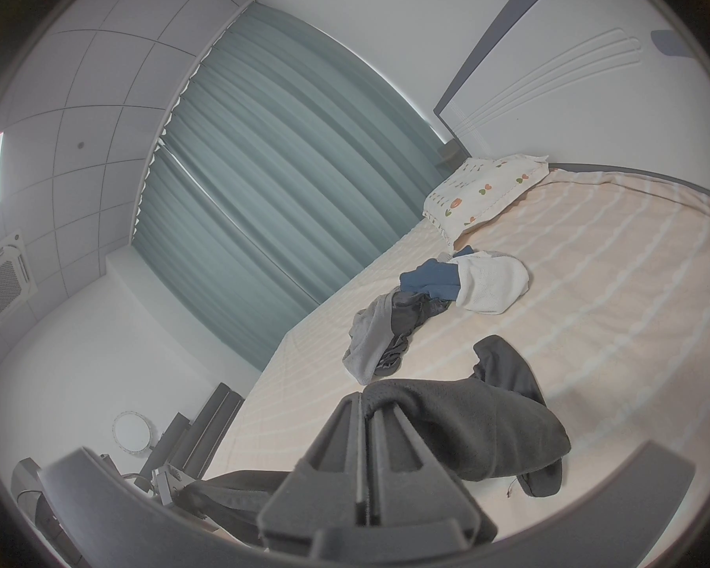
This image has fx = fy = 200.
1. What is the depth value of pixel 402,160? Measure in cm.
133.6 cm
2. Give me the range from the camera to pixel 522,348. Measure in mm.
246 mm
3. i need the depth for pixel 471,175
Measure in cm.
75.2 cm
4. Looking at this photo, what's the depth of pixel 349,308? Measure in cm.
100.6 cm
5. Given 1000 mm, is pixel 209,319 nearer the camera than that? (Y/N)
N
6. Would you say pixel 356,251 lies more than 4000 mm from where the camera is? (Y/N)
N
